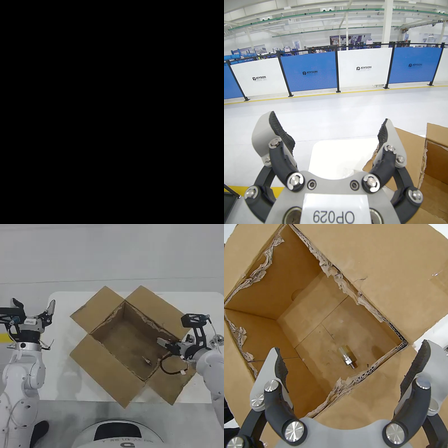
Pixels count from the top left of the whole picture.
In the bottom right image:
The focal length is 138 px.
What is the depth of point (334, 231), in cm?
20.2
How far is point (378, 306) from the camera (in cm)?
17.8
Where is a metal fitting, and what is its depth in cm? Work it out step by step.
Location: (347, 359)
Endpoints: (341, 346), (355, 368)
Apparent size = sqrt((355 - 341)**2 + (368 - 346)**2) = 26 px
True size ~ 6.3 cm
Distance = focal length * true size / apparent size = 138 * 6.3 / 26 = 33.4 cm
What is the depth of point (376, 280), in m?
0.180
